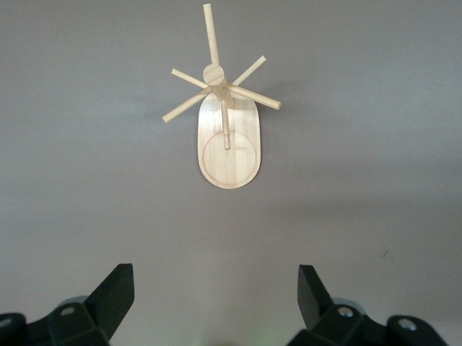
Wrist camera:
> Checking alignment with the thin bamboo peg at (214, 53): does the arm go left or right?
left
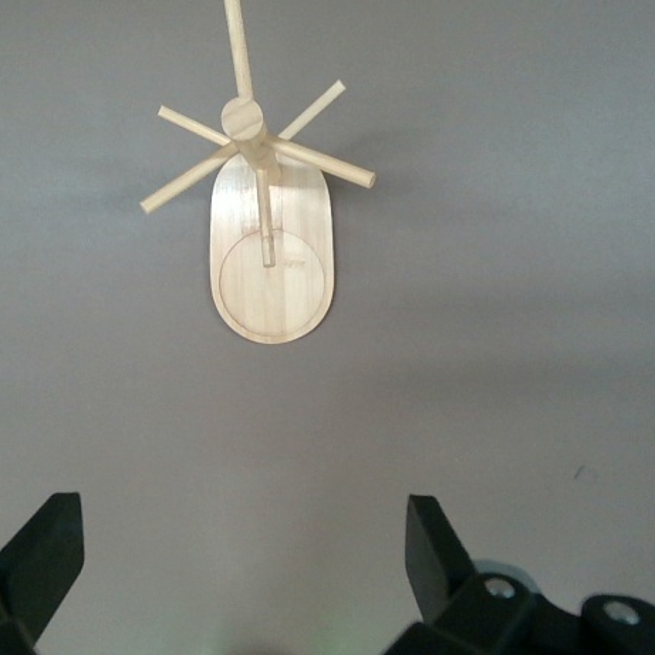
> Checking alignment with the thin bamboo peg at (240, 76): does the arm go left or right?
left
